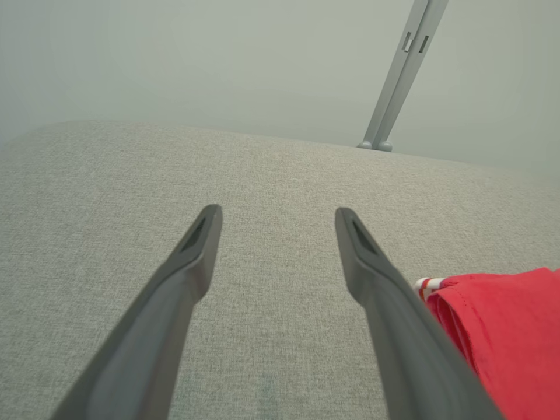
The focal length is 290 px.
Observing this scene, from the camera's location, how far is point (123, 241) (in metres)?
0.214

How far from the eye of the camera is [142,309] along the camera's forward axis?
2.65 inches

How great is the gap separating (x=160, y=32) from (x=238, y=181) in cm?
34.1

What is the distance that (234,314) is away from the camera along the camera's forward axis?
7.37 inches

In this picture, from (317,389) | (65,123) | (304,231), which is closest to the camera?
(317,389)

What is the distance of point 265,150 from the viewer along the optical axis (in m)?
0.336

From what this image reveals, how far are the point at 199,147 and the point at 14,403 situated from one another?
0.255 meters

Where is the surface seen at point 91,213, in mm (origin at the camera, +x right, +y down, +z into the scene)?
(-157, 3, 230)

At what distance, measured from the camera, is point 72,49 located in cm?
45.6

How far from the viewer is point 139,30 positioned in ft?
1.444

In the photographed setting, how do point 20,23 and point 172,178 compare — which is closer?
point 172,178

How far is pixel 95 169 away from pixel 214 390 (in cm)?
23.3

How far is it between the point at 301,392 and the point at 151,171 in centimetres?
23.1

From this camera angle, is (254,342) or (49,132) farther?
(49,132)

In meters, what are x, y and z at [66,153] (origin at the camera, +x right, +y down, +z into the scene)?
(-0.225, -0.059, 0.286)

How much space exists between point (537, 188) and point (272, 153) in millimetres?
339

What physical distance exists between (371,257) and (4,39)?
2.238ft

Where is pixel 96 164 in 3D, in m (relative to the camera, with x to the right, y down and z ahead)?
(-0.185, -0.045, 0.277)

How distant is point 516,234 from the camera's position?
0.943 ft

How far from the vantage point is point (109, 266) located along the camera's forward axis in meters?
0.197

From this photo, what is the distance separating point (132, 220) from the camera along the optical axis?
230 mm

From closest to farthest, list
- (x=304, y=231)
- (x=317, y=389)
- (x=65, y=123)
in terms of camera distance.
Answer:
(x=317, y=389)
(x=304, y=231)
(x=65, y=123)

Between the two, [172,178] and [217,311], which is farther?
[172,178]
